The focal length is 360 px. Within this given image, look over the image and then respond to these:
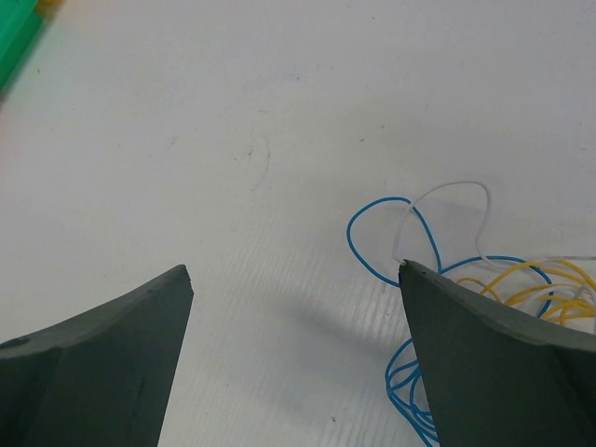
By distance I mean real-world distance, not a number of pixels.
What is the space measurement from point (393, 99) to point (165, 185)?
0.194m

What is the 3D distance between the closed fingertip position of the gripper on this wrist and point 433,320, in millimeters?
57

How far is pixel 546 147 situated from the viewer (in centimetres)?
22.5

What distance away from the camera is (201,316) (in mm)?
263

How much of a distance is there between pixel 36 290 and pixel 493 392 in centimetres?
36.8

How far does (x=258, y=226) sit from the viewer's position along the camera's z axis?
26.7 cm

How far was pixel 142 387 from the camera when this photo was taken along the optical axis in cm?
10.2

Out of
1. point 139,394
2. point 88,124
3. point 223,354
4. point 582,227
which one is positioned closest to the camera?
point 139,394

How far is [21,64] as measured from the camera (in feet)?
1.357

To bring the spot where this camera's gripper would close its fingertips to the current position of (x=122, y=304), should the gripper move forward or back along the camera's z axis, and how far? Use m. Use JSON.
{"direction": "back", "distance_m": 0.048}

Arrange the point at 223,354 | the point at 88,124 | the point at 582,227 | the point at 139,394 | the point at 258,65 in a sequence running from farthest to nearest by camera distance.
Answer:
1. the point at 88,124
2. the point at 258,65
3. the point at 223,354
4. the point at 582,227
5. the point at 139,394

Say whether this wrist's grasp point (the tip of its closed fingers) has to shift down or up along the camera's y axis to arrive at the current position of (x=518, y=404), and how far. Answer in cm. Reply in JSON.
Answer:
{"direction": "down", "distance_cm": 1.7}

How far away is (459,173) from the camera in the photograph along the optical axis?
235 mm

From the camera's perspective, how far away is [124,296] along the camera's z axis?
108 mm

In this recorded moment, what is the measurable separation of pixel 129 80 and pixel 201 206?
169 mm

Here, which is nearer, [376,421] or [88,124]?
[376,421]

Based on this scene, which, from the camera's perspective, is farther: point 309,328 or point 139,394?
point 309,328

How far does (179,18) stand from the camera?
355 mm

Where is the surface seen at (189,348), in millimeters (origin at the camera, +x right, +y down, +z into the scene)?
(-79, 85, 259)

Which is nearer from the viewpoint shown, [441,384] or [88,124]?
[441,384]

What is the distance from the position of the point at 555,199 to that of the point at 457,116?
0.080 m

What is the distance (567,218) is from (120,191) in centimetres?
33.4

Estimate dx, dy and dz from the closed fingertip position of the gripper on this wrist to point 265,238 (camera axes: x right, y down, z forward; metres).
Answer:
(-0.023, -0.011, 0.113)

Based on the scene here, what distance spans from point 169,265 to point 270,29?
0.723 ft

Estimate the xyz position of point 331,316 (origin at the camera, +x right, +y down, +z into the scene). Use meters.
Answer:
(0.020, 0.055, 0.235)

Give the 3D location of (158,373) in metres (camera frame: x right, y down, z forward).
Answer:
(-0.044, 0.045, 0.113)

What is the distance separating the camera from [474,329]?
0.289 feet
